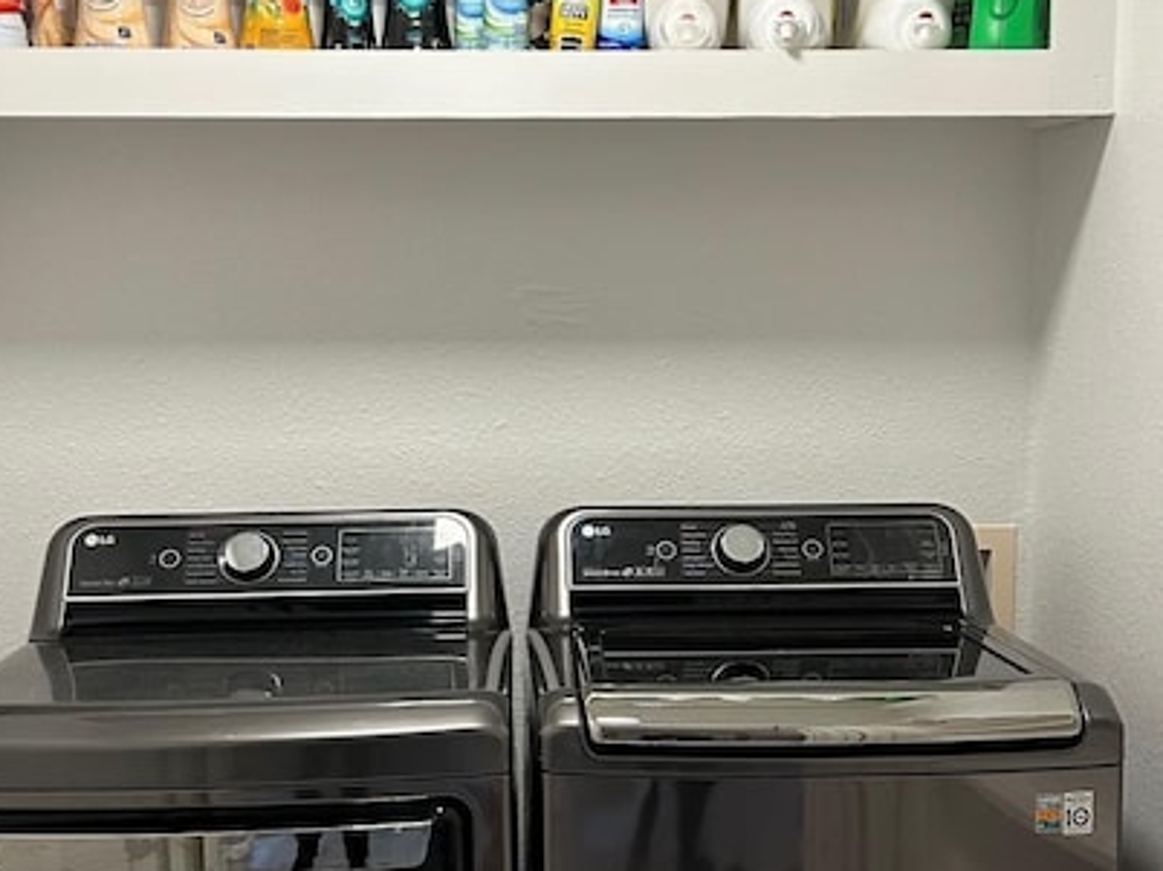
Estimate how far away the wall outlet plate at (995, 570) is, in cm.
257.6
